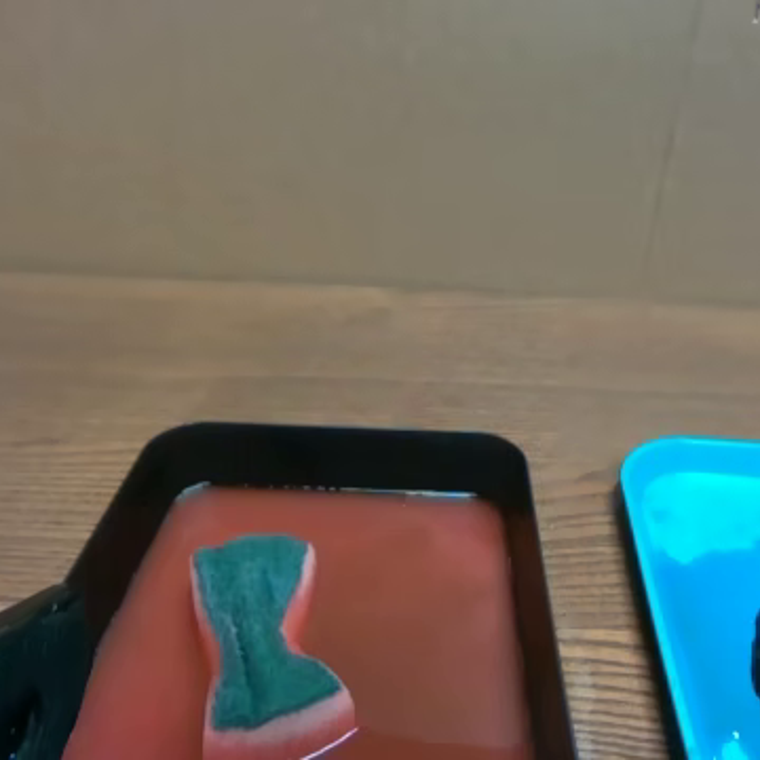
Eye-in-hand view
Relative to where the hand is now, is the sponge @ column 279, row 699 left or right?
left
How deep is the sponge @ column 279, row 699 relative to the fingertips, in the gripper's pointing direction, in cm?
9.0 cm
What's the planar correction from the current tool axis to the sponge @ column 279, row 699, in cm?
4.9 cm to the left and 12.7 cm down
